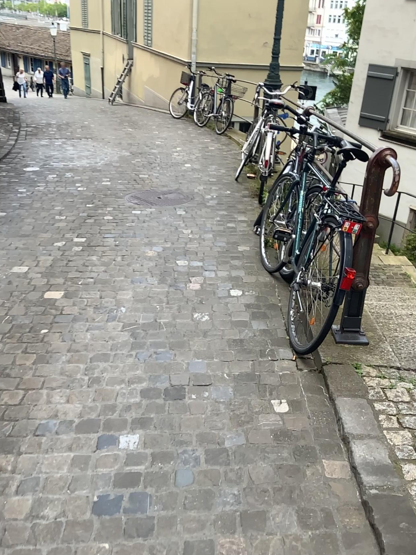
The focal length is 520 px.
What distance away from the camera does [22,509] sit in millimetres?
1726

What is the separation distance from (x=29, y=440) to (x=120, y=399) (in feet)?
1.33

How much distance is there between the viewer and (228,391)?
7.61ft

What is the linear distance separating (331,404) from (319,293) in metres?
0.64

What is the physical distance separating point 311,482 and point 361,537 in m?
0.25

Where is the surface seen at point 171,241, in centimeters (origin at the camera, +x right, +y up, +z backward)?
(-29, 29, -416)

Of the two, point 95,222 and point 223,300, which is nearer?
point 223,300

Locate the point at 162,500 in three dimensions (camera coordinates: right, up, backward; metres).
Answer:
(-0.15, -0.74, -1.76)

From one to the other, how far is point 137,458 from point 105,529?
0.31 metres

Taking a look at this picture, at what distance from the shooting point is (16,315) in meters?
2.97

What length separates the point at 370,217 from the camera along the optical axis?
95.4 inches

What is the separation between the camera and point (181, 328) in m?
2.86

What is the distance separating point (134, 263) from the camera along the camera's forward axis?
12.2 ft

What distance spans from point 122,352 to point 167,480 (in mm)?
895

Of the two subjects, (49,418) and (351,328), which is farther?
(351,328)

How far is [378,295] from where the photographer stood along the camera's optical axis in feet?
12.8

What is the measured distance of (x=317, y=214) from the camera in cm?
259

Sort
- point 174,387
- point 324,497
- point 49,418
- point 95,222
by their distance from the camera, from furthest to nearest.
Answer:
point 95,222 > point 174,387 > point 49,418 > point 324,497

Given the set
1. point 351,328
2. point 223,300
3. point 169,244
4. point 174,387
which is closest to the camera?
point 174,387

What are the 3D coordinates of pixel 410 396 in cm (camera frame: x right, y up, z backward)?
(87, -51, -223)

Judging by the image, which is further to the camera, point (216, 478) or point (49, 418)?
point (49, 418)

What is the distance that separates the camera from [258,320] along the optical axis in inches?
116

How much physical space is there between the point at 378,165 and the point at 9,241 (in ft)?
9.61
